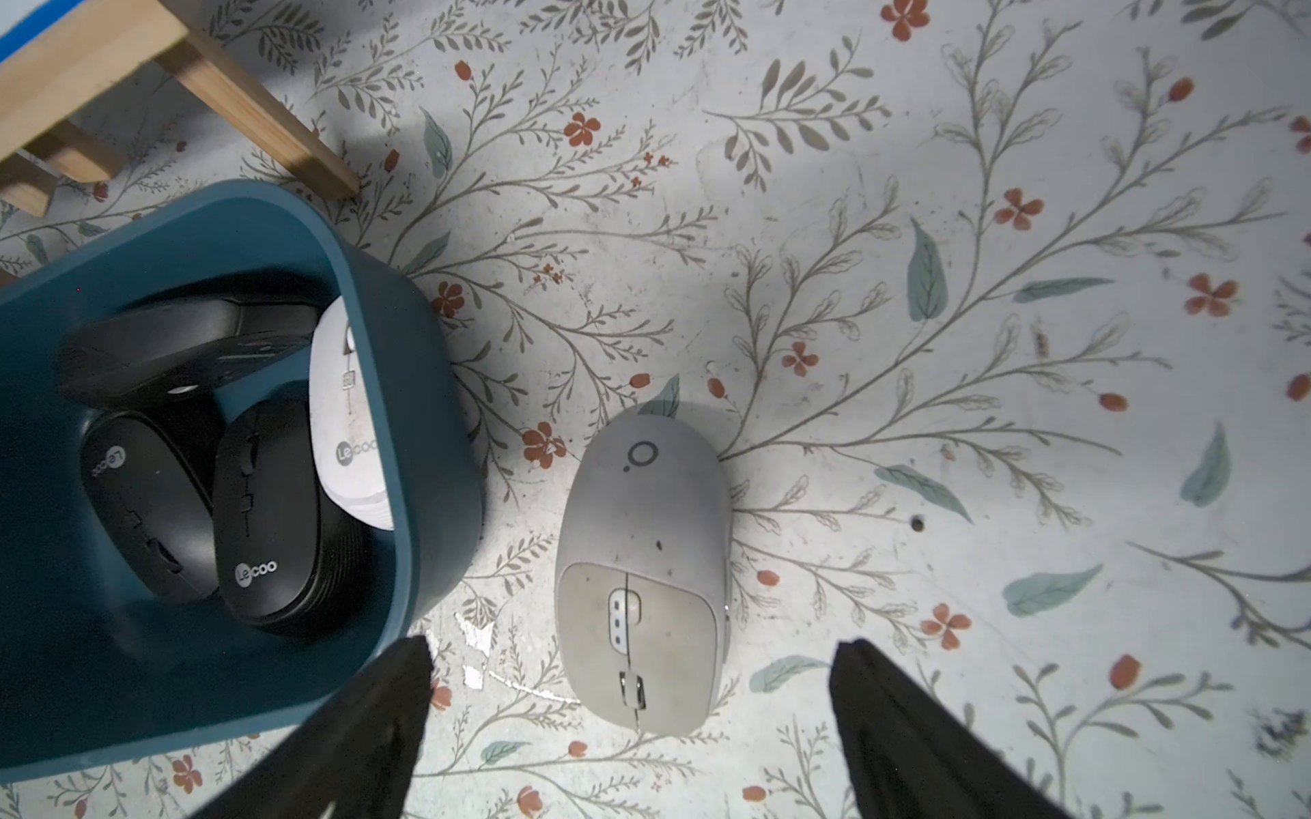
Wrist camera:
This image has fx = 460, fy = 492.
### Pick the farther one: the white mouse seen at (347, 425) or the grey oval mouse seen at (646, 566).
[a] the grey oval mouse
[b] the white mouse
b

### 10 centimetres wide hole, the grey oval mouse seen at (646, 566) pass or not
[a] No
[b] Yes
b

